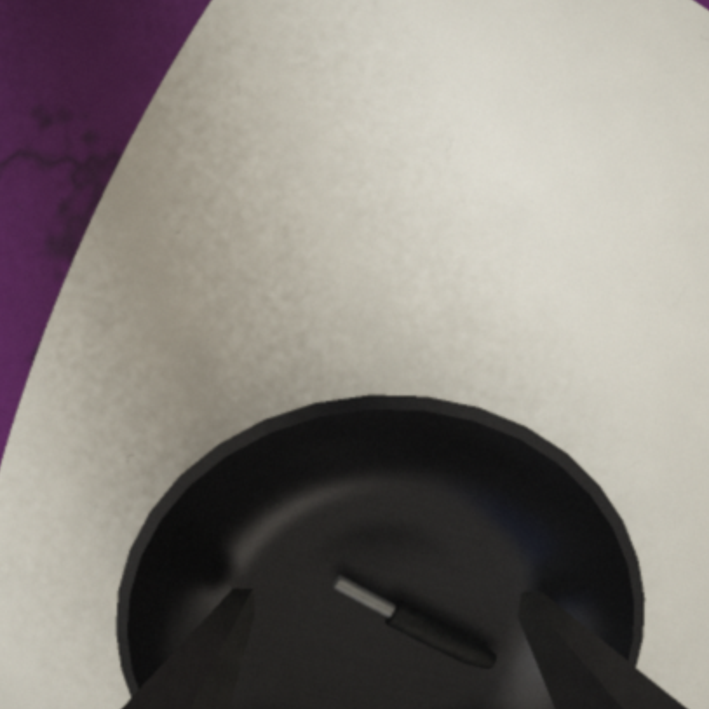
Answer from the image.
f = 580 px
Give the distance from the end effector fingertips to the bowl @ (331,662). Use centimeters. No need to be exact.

3 centimeters

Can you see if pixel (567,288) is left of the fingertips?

No

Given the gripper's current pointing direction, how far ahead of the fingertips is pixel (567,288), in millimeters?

14 millimeters

